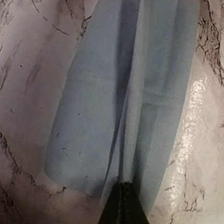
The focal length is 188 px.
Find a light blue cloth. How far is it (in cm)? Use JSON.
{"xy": [108, 96], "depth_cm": 10.4}
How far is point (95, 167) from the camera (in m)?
0.100
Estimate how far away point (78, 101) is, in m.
0.104
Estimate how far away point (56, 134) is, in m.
0.102
